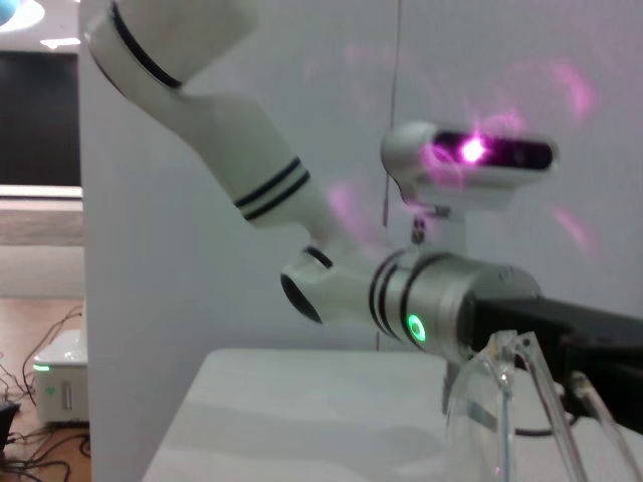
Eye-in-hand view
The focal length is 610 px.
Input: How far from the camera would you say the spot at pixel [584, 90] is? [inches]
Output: 28.5 inches from the camera.
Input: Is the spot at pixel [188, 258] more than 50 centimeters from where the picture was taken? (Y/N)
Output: Y
